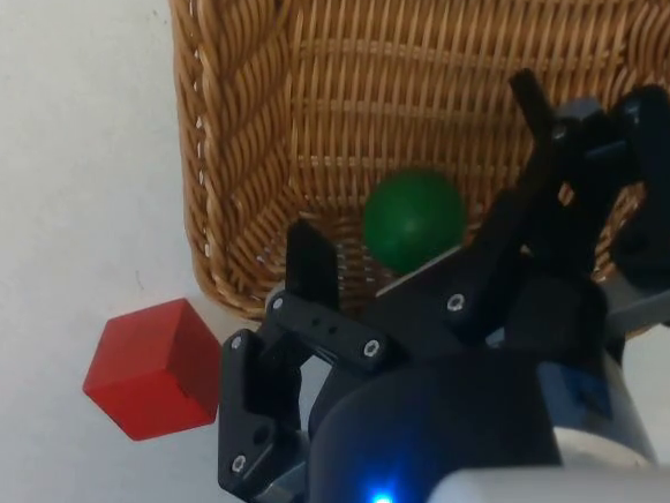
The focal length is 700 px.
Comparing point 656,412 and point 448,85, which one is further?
point 656,412

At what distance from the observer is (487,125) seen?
0.29 m

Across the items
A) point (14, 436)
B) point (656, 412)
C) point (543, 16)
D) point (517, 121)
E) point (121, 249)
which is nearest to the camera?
point (543, 16)

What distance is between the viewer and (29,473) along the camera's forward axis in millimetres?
490

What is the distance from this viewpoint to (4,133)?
0.32 metres

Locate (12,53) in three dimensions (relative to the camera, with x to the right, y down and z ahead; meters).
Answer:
(-0.133, -0.082, 0.292)

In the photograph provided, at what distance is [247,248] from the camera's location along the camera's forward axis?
28.9cm

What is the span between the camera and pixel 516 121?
287 millimetres

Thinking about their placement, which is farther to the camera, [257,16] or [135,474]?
[135,474]

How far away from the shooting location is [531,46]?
0.27 meters

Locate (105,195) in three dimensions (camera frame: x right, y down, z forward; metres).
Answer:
(-0.110, -0.027, 0.336)

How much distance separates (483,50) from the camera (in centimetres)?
27.0

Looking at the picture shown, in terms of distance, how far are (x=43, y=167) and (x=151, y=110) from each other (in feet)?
0.21

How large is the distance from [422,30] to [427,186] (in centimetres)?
5.9

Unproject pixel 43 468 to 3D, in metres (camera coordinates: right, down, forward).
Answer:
(-0.201, 0.150, 0.485)

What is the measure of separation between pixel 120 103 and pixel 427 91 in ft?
0.43

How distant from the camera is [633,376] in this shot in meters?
0.41

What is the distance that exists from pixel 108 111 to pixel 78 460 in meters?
0.28

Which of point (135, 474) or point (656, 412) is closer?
point (656, 412)

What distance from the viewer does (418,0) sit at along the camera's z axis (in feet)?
0.85

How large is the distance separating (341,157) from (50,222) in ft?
0.50

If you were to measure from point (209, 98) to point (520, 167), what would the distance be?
0.14 metres

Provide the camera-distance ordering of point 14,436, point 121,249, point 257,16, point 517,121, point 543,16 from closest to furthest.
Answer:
point 257,16, point 543,16, point 517,121, point 121,249, point 14,436
